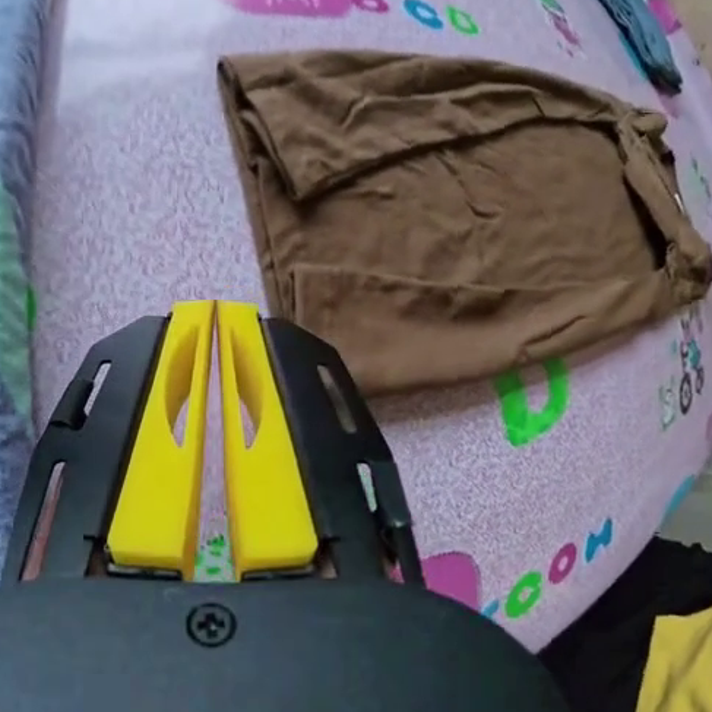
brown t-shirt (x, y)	(459, 227)
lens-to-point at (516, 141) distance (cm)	39.7
